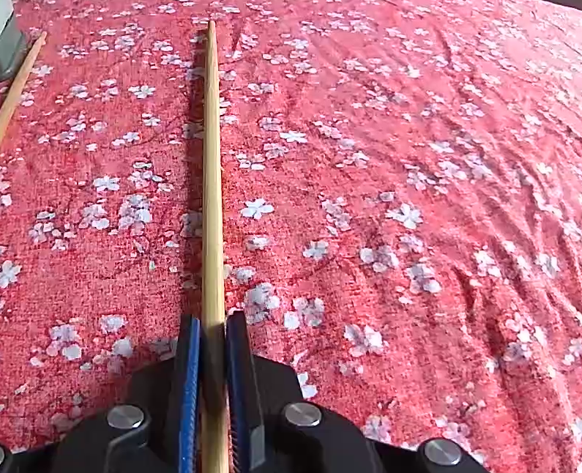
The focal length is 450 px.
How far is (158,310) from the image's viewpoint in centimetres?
13.5

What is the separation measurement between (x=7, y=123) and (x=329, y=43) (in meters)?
0.18

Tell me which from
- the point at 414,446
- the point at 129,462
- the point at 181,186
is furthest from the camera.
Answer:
the point at 181,186

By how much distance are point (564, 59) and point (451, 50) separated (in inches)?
4.68

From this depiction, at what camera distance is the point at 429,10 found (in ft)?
0.99

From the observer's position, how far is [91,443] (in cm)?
6.5

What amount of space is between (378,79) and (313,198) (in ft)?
0.32

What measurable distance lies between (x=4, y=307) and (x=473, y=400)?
153 millimetres

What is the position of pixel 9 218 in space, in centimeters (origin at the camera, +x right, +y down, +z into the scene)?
(-10.7, -0.6, 14.9)

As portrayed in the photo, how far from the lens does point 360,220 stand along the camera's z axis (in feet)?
0.54

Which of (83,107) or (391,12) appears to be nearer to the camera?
(83,107)

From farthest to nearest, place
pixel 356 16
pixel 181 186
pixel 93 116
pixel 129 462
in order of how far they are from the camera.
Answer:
pixel 356 16, pixel 93 116, pixel 181 186, pixel 129 462

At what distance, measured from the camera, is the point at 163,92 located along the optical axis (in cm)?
20.4

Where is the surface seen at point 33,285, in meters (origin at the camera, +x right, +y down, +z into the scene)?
(-0.085, 0.017, 0.133)

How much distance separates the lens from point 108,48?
228mm

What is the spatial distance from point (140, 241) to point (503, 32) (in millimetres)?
311

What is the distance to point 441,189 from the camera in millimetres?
180

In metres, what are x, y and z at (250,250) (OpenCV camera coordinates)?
(-0.013, 0.005, 0.152)

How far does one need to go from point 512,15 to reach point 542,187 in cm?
23.3

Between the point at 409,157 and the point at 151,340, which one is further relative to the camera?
the point at 409,157

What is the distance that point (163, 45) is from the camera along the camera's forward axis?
233mm

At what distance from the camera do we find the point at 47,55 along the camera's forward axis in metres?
0.22

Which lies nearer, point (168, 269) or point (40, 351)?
point (40, 351)
